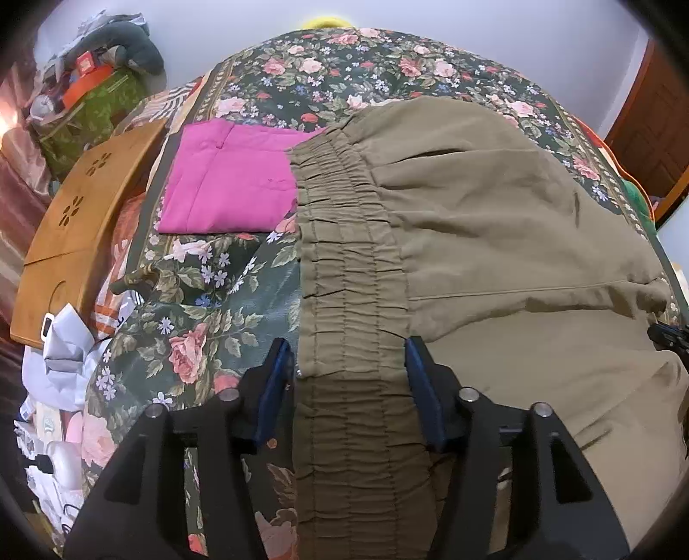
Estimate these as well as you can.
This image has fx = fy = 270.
**Question:** Nearer to camera: point (162, 431), or point (201, 319)?
(A) point (162, 431) (B) point (201, 319)
**Answer:** A

**Question:** am i right that point (359, 412) is further from camera than point (210, 297)
(A) No (B) Yes
**Answer:** A

**Question:** Find the distance between point (361, 393) and the camera.
(A) 10.2 cm (B) 17.8 cm
**Answer:** A

**Question:** what depth is point (387, 76) at
(A) 38.0 cm (B) 80.2 cm (C) 8.6 cm (D) 18.0 cm
**Answer:** A

**Question:** Point (335, 421) is less than 15 cm from camera, true?
(A) Yes (B) No
**Answer:** A

